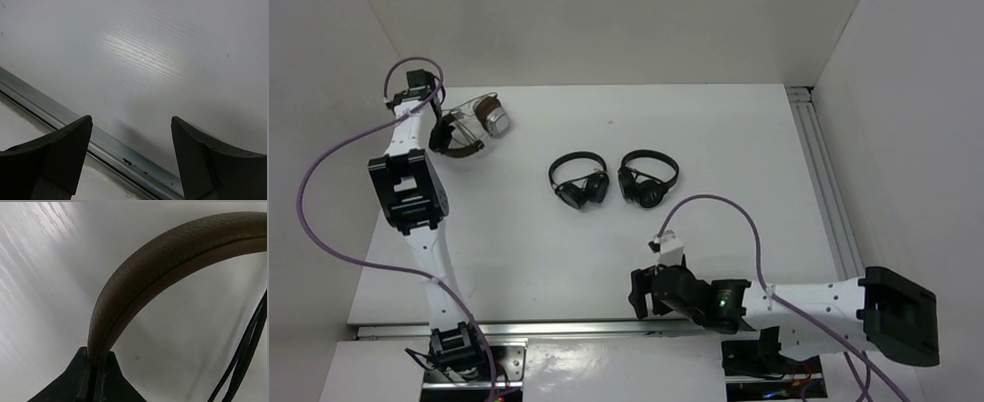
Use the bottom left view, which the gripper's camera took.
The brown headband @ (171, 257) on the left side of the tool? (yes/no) No
